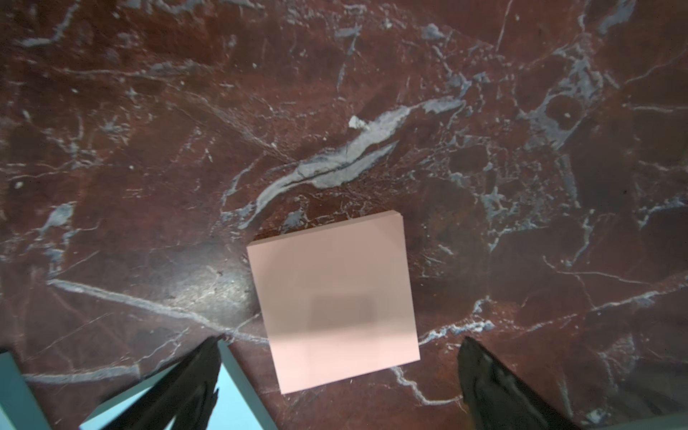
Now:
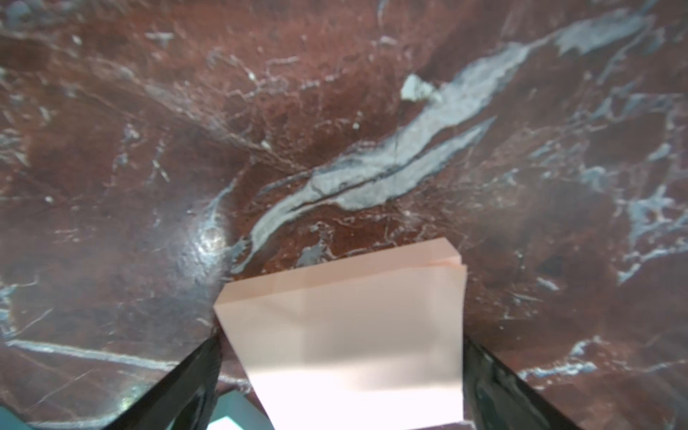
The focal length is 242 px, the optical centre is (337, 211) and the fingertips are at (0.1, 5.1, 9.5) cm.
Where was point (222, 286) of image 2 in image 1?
[230, 238]
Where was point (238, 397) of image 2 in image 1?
[224, 347]
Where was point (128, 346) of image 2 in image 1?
[145, 290]
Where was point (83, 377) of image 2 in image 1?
[97, 320]
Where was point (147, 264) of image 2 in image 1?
[182, 218]
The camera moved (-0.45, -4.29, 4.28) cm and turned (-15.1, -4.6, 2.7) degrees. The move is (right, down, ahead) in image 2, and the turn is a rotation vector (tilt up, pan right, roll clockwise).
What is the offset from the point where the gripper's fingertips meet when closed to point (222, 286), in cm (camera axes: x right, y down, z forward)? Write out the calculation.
Match in image 1: (230, 238)
Lens distortion: small
Without the rotation = (230, 238) rotated by (15.1, 4.6, -2.7) degrees = (252, 178)
Parallax in y = 178 − 286 = -108 px
Pixels from centre = 178 − 211 = -33 px
Depth = (focal length × move down − pixels from centre × move ahead) ÷ parallax = (242 × (-4.29) − (-33) × 4.28) ÷ (-108) = (-1038.18 − (-141.24)) ÷ (-108) = -896.94 ÷ (-108) = 8.3 cm
Right of the camera ≈ -4.0 cm
Down from the camera ≈ 2.4 cm
Offset = (right, down, depth) − fingertips = (-4.0, 2.4, 8.3) − (0.1, 5.1, 9.5) = (-4.1, -2.7, -1.2) cm
If I closed now, would that point be between the fingertips? no
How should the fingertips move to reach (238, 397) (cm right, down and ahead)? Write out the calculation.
Match in image 1: (224, 347)
Lens distortion: small
Without the rotation = (224, 347) rotated by (15.1, 4.6, -2.7) degrees = (261, 274)
Parallax in y = 274 − 397 = -123 px
Pixels from centre = 274 − 211 = 63 px
Depth = (focal length × move down − pixels from centre × move ahead) ÷ parallax = (242 × (-4.29) − 63 × 4.28) ÷ (-123) = (-1038.18 − 269.64) ÷ (-123) = -1307.82 ÷ (-123) = 10.6 cm
Right of the camera ≈ -4.4 cm
Down from the camera ≈ 7.6 cm
Offset = (right, down, depth) − fingertips = (-4.4, 7.6, 10.6) − (0.1, 5.1, 9.5) = (-4.5, 2.5, 1.1) cm
If I closed now, would that point be between the fingertips? no
